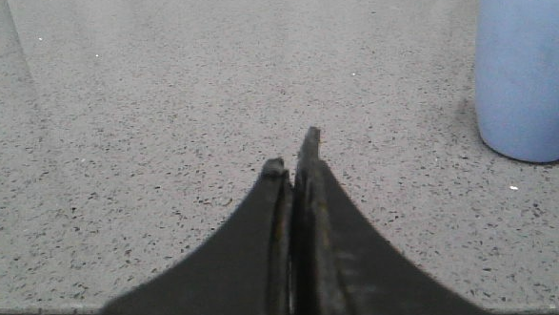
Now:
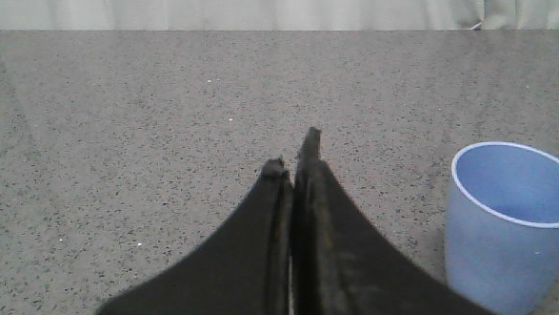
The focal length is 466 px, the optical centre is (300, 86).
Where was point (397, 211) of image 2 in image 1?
[418, 91]
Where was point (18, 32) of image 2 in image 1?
out of view
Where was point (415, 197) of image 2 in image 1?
[437, 81]
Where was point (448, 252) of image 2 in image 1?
[476, 83]
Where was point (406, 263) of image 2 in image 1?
on the gripper
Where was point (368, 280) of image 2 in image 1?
on the gripper
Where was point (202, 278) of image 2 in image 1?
on the gripper
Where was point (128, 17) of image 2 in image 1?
out of view
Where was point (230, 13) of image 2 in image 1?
out of view
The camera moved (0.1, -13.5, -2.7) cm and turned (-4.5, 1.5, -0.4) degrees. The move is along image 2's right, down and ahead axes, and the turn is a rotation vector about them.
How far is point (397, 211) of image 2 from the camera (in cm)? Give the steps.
Same point in image 1: (418, 91)
Lens distortion: small
Corrected for the turn = (418, 91) rotated by (4.5, -1.5, 0.4) degrees = (405, 55)
Disparity in y = 55 - 211 = -156 px
Pixels from centre = 55 - 86 = -31 px
Depth = (focal length * move down - pixels from centre * move ahead) / disparity = (466 * (-13.5) - (-31) * (-2.7)) / (-156) = (-6291 - 83.7) / (-156) = -6374.7 / (-156) = 40.9 cm
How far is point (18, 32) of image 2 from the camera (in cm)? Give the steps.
Same point in image 1: out of view, so can't triangulate
Estimated depth: about 77.6 cm
